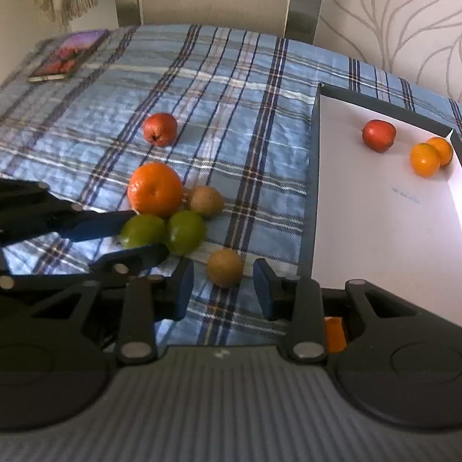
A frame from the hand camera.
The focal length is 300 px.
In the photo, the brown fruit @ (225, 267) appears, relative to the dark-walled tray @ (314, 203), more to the left.
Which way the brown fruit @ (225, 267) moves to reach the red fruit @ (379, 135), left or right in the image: right.
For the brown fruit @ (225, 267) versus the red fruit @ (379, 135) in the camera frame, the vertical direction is down.
